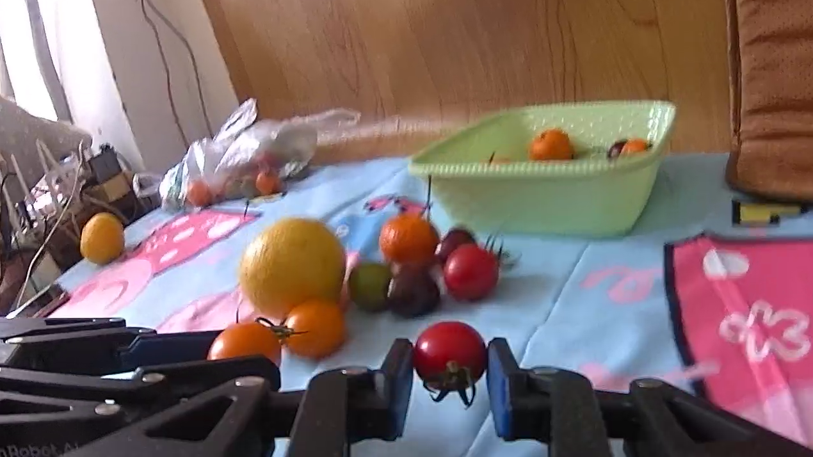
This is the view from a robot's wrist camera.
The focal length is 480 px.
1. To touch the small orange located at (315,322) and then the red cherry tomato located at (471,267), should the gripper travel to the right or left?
right
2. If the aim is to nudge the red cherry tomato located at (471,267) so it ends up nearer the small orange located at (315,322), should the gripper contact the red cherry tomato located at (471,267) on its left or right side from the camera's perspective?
right
